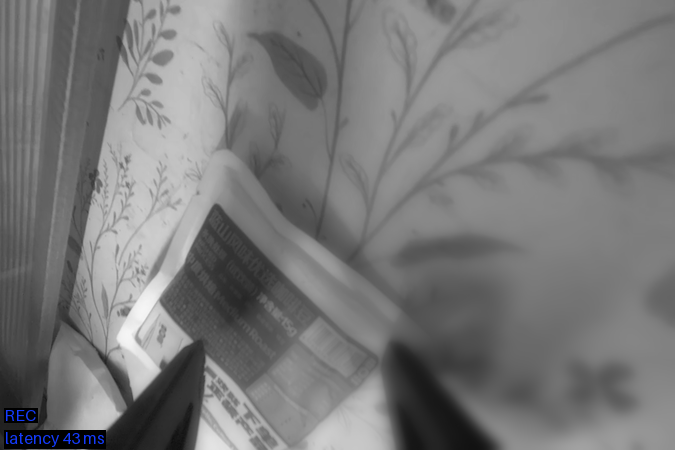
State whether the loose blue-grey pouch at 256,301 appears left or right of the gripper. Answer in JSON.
{"answer": "left"}

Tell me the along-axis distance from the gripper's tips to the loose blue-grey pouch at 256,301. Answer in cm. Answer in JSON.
{"answer_cm": 2.0}

